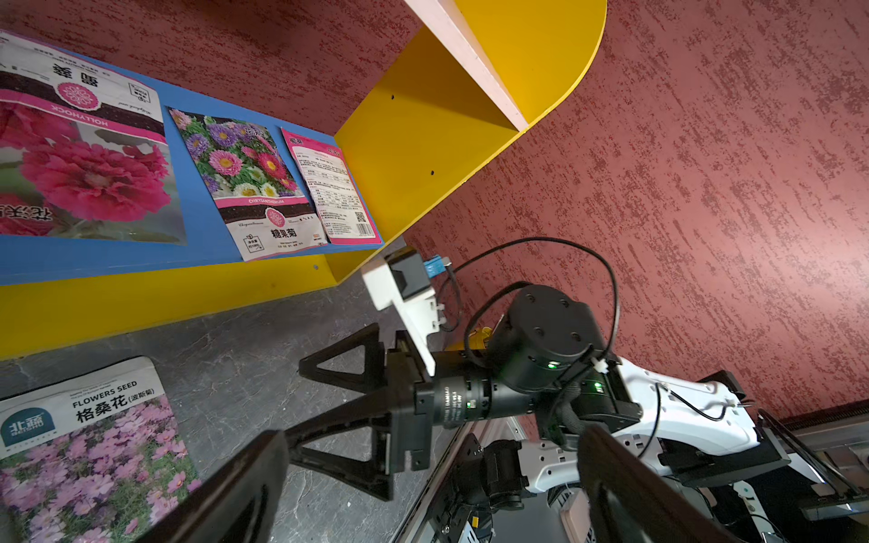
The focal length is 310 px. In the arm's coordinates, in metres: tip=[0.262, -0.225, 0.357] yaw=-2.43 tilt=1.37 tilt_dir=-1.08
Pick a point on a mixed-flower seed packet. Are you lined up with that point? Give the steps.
Mixed-flower seed packet: pixel (264, 206)
Going straight down, the gripper lands at: (198, 527)
Error right in the image ~ -0.065 m (measured in the arm's xy plane; from this camera angle, the point appears right of the landing spot)
Error up in the image ~ 0.262 m
Image right, in the arm's axes = (cos(yaw), sin(yaw)) = (cos(-2.43), sin(-2.43)) = (-0.757, -0.653)
Image up, in the arm's axes = (-sin(yaw), cos(yaw)) = (0.653, -0.757)
Move = error right * image right + error up * image up = -0.065 * (-0.757, -0.653) + 0.262 * (0.653, -0.757) = (0.220, -0.156) m
New position = tip + move = (0.262, -0.225) + (0.220, -0.156) = (0.482, -0.381) m
Distance to move = sqrt(0.220**2 + (-0.156)**2) = 0.270 m
Lined up (within 0.02 m)? 0.270 >= 0.02, so no
